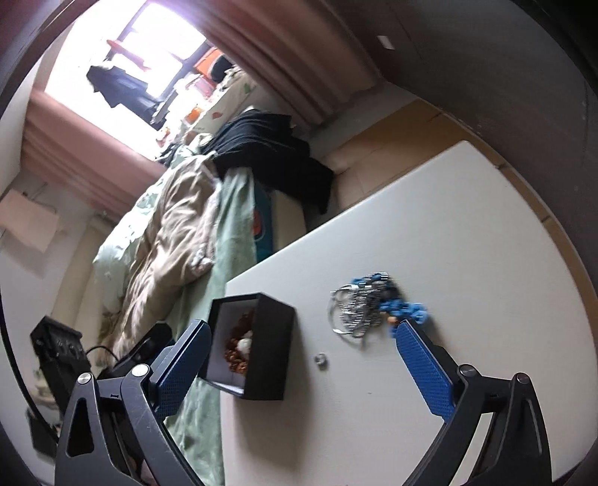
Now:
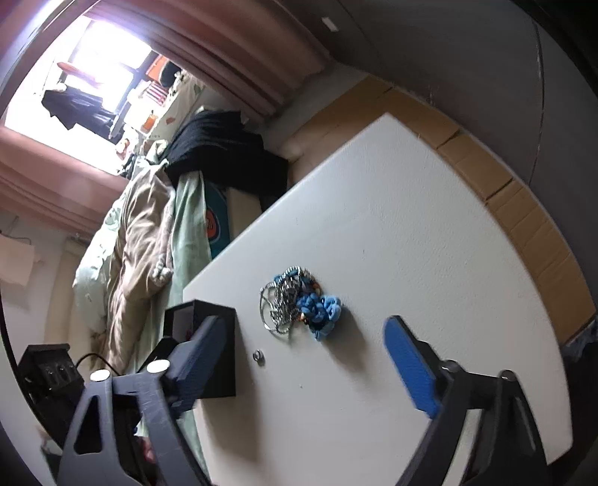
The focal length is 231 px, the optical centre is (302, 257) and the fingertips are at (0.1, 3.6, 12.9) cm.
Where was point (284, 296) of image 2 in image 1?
[365, 300]
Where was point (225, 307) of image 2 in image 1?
[285, 305]
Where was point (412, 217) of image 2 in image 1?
[492, 236]
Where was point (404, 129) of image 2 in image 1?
[482, 155]
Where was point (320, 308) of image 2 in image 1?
[406, 313]
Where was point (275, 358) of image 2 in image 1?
[341, 362]
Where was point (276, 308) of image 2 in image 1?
[352, 311]
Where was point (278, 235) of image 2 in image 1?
[356, 238]
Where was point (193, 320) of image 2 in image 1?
[254, 314]
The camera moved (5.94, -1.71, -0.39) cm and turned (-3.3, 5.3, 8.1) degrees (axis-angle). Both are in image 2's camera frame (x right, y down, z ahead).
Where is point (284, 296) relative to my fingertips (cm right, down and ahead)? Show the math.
In image 1: (365, 300)
Lens distortion: small
Without the rotation = (365, 300) rotated by (3.3, -5.3, -8.1) degrees = (347, 278)
Parallax in x = 347 − 284 = 63 px
Pixels from centre = 347 − 302 = 45 px
Depth = (focal length × move right − pixels from centre × move ahead) / parallax = (231 × 5.94 − 45 × (-0.39)) / 63 = (1372.14 − (-17.55)) / 63 = 1389.69 / 63 = 22.1 cm
Right of the camera = (x − centre x) × depth / focal length = (284 − 302) × 22.1 / 231 = -1.7 cm
Down from the camera = (y − centre y) × depth / focal length = (296 − 257) × 22.1 / 231 = 3.7 cm
Offset = (right, down, depth) − fingertips = (-1.7, 3.7, 22.1) − (0.1, 3.6, 12.9) = (-1.8, 0.1, 9.2) cm
Is that point where the fingertips would close? no
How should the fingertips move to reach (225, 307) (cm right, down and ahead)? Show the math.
In image 1: (285, 305)
Lens distortion: too large to triangulate
Estimated depth ≈ 26.5 cm
Right of the camera ≈ -9.4 cm
Down from the camera ≈ 6.1 cm
Offset = (right, down, depth) − fingertips = (-9.4, 6.1, 26.5) − (0.1, 3.6, 12.9) = (-9.5, 2.5, 13.6) cm
Is that point where the fingertips would close? no
